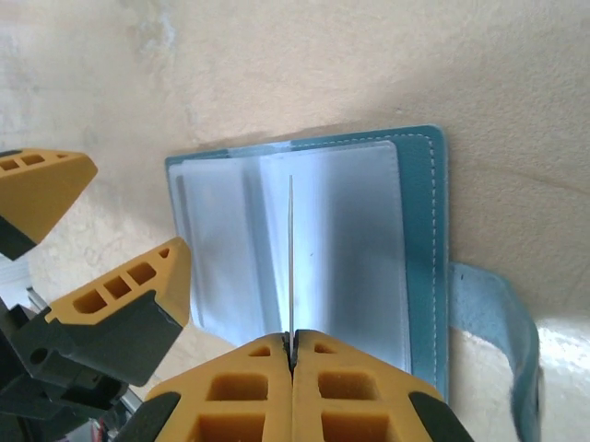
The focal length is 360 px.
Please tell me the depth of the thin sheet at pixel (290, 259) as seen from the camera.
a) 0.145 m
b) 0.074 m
a
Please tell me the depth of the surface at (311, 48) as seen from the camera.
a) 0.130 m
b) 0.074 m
a
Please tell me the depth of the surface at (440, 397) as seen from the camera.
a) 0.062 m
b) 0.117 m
a
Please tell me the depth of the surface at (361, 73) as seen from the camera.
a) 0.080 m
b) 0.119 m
b
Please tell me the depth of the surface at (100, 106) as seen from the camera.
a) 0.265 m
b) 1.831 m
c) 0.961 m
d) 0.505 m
a
